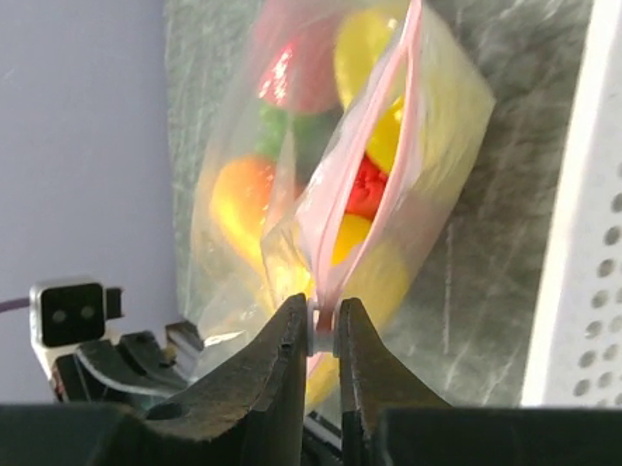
[request] Give the 3D distance separating pixel (539, 214) and pixel (506, 4). Give it in cm.
[reply] about 11.2 centimetres
[request] is pixel (42, 32) more distant from the lens than pixel (506, 4)
[reply] yes
[request] Pixel (493, 219) — depth in cm?
[reply] about 30.6 centimetres
[request] Tell me whether pixel (558, 358) is closer to the camera than pixel (156, 108).
[reply] yes
[request] What's the distance from my viewpoint to pixel (539, 214) in cm?
[reply] about 28.0 centimetres
[request] Pixel (42, 32) and pixel (558, 358): distance in cm?
[reply] about 70.2 centimetres
[request] Range to pixel (552, 121) in cm?
[reply] about 27.0 centimetres
